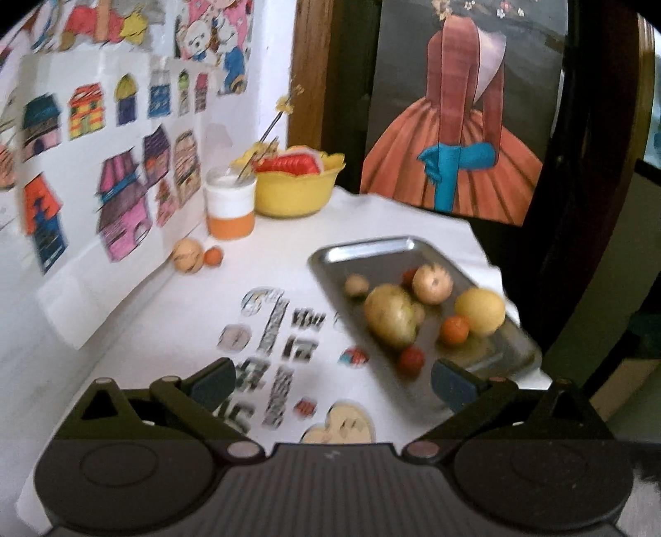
quick q: the steel tray at (x=362, y=256) under 240 mm from the cam?
(a) Yes
(b) No
b
Is the painting at (x=455, y=124) or is the white-and-orange jar at (x=229, y=202) the farther one from the camera?
(a) the painting
(b) the white-and-orange jar
a
What's the z-distance of the tan fruit at (x=188, y=255) from the camera?
(a) 191 mm
(b) 376 mm
(c) 1457 mm
(d) 740 mm
b
What depth would a depth sensor at the camera report for the yellow lemon at (x=480, y=312)?
(a) 111 mm
(b) 190 mm
(c) 325 mm
(d) 65 mm
c
Where along the depth axis is the tiny orange fruit at (x=213, y=256), counting from the camera?
(a) 409 mm
(b) 754 mm
a
What's the 3D distance the painting at (x=455, y=124) to the steel tray at (x=362, y=256)?
(a) 404 mm
(b) 617 mm
b
Who is nearer to the camera, the green-yellow pear at (x=390, y=317) or the peach-coloured fruit at (x=433, y=283)?
(a) the green-yellow pear
(b) the peach-coloured fruit
a
What's the camera depth reading for the point at (x=166, y=166)?
(a) 661 mm
(b) 1361 mm
(c) 321 mm
c
